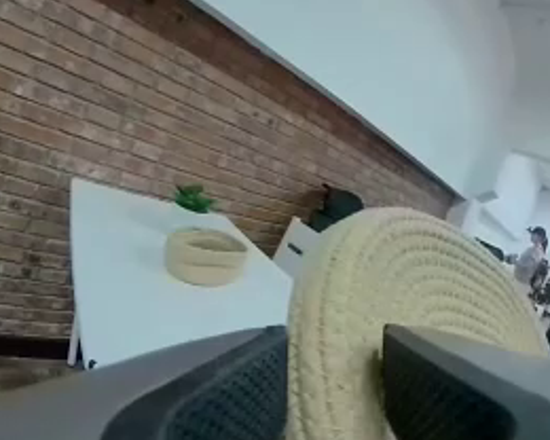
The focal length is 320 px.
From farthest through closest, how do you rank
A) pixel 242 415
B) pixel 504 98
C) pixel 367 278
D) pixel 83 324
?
pixel 504 98 > pixel 83 324 > pixel 367 278 > pixel 242 415

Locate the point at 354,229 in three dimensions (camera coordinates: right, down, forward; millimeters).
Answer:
(33, 4, 132)

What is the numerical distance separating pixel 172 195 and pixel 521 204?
191.66 inches

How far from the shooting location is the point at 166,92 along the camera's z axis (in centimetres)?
107.7

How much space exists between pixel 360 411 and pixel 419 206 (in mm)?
2748

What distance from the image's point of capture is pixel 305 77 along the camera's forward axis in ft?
4.103

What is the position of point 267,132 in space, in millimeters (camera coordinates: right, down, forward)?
(-39, -389, 1396)

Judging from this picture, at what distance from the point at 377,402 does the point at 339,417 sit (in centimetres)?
1.6

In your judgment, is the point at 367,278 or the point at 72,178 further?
the point at 72,178

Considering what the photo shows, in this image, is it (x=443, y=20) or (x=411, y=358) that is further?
(x=443, y=20)

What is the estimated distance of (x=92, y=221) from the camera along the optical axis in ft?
2.663

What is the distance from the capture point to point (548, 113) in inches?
92.66

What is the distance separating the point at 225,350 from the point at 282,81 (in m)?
1.386

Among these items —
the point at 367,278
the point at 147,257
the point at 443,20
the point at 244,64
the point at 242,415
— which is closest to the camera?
the point at 242,415

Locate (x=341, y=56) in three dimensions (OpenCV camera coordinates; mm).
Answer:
(282, -729, 1278)

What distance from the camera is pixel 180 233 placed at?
2.670 ft

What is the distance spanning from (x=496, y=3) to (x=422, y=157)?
160.2 cm

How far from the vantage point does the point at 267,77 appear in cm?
127.4

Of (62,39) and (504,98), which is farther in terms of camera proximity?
(504,98)

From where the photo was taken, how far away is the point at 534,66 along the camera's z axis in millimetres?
2459

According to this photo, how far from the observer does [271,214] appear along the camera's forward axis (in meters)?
1.607

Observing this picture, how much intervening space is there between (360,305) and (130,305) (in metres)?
0.564

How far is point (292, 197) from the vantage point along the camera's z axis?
164.6 cm
